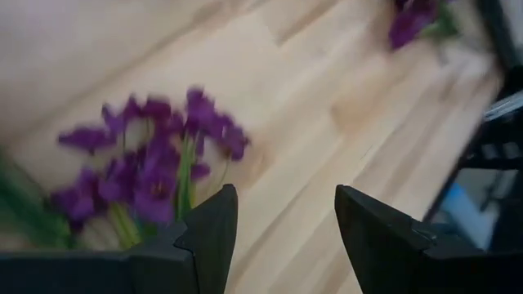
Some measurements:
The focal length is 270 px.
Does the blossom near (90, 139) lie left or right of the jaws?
left
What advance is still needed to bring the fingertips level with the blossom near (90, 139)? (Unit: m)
~0.080m
